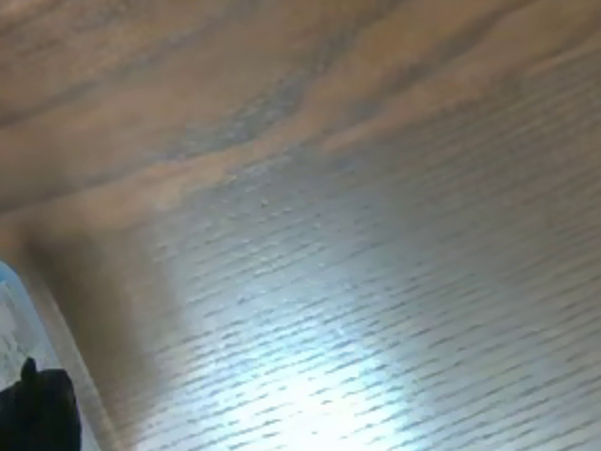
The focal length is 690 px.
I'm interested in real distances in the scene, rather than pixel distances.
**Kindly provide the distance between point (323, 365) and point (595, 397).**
10.3 centimeters

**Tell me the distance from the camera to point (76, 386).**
27.1 centimeters

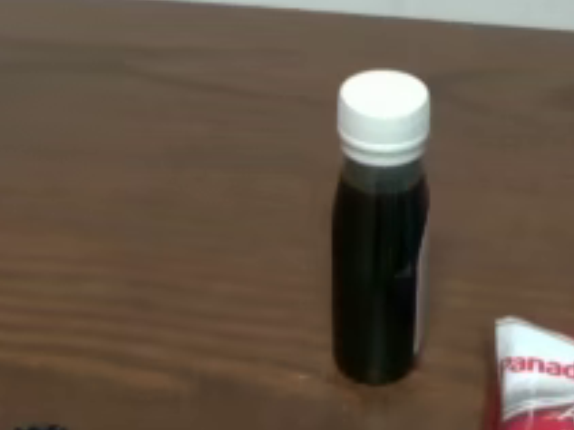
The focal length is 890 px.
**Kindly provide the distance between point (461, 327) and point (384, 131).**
11.2 centimeters

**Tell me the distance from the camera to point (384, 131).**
27.6 centimeters

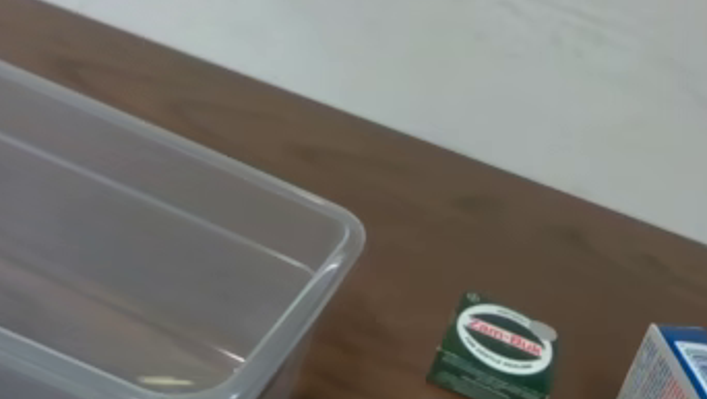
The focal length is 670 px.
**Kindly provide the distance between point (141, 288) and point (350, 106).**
31.2 centimeters

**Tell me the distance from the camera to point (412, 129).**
60.4 centimeters

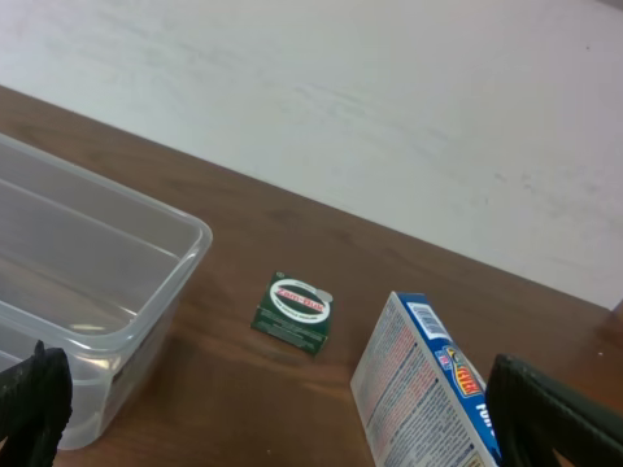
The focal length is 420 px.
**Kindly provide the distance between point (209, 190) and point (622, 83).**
52.2 centimeters

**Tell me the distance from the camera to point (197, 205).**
48.0 centimeters

